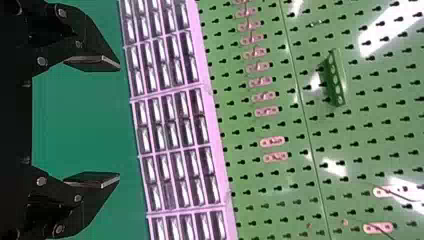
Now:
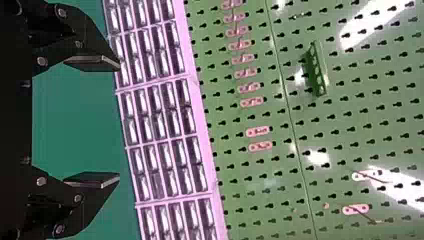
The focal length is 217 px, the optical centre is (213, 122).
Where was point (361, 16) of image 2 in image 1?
[383, 23]
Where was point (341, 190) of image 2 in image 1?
[361, 206]
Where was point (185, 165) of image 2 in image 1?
[197, 176]
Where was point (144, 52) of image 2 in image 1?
[159, 62]
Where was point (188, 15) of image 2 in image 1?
[203, 24]
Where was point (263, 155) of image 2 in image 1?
[278, 166]
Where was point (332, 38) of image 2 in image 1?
[352, 46]
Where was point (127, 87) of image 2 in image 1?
[141, 96]
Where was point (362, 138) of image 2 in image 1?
[385, 151]
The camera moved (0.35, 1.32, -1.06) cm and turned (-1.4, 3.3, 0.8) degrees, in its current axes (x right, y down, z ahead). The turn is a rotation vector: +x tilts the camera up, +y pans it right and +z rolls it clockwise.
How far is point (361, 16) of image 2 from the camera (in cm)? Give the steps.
In image 1: (383, 23)
Lens distortion: small
Corrected for the turn = (383, 23) rotated by (1.4, -3.3, -0.8) degrees = (364, 19)
Parallax in x = 364 - 361 = 3 px, too small to triangulate
Estimated depth ~ 69.3 cm
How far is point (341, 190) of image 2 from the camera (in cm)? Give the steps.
In image 1: (361, 206)
Lens distortion: small
Corrected for the turn = (361, 206) rotated by (1.4, -3.3, -0.8) degrees = (343, 195)
Parallax in y = 195 - 190 = 5 px, too small to triangulate
Estimated depth ~ 68.0 cm
